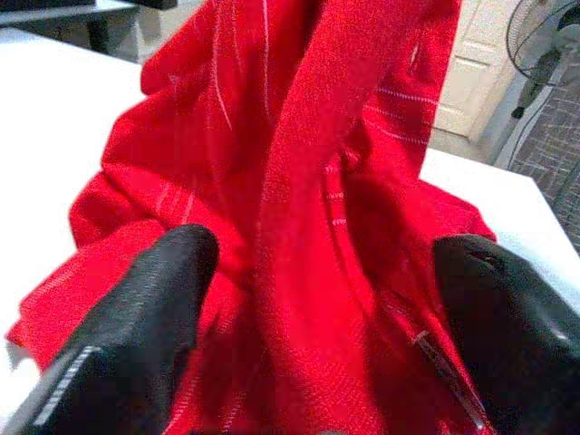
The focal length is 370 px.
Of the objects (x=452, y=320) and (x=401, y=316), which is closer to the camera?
(x=452, y=320)

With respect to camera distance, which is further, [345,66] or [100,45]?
[100,45]

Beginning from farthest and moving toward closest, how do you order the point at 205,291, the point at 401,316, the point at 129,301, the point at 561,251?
the point at 561,251, the point at 401,316, the point at 205,291, the point at 129,301

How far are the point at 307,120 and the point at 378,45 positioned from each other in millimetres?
22

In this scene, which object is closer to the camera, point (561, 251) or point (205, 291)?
point (205, 291)

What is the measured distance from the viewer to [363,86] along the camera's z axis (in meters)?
0.083

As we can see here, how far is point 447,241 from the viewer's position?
95 mm

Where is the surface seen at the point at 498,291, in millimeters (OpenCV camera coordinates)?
(41, 14, 72)

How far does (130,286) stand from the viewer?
6.5cm

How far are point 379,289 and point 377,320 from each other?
0.057 feet

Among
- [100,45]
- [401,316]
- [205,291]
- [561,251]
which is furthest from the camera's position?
[100,45]

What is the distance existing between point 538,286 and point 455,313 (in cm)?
2.4

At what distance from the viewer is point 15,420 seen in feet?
0.171

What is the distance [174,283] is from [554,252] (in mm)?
373

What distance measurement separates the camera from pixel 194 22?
15.3 cm

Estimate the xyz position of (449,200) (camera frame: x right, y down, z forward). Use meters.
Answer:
(0.139, -0.017, 0.328)

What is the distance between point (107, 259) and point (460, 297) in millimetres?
136

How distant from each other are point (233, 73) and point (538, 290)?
105 mm

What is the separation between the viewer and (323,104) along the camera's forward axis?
0.082 m

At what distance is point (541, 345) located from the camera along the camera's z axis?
0.061 m

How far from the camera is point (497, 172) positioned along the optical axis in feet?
1.474

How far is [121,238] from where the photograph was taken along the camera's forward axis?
16.3 centimetres

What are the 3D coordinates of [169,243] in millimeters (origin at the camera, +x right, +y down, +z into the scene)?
(-28, 5, 80)
